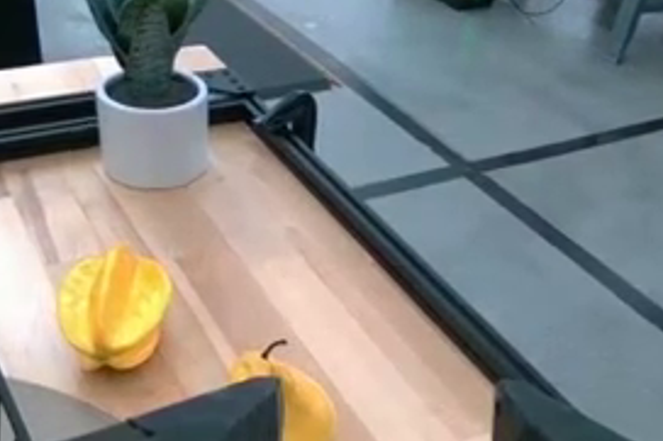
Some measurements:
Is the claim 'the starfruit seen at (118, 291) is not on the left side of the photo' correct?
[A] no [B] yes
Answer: [A]
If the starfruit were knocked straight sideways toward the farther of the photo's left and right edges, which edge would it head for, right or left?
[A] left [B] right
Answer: [B]
